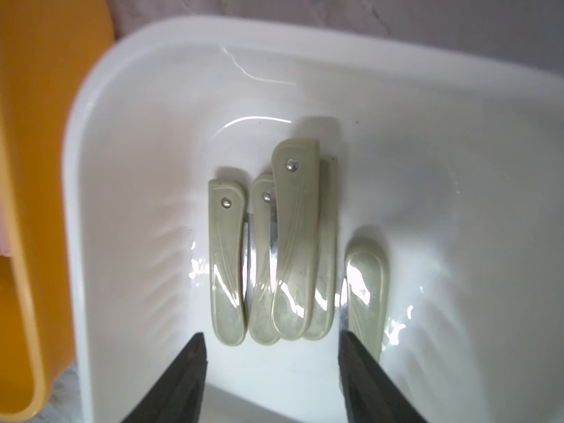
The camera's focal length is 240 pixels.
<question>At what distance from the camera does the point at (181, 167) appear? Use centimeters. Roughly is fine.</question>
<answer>12 centimeters</answer>
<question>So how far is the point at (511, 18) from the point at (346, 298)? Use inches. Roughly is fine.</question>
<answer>5 inches</answer>
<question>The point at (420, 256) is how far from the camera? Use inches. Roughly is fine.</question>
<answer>5 inches</answer>
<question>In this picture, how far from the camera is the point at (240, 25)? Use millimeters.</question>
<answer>57 millimeters</answer>
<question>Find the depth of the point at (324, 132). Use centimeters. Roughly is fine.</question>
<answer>12 centimeters</answer>
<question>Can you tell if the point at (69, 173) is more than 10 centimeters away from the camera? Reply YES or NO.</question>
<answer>NO</answer>
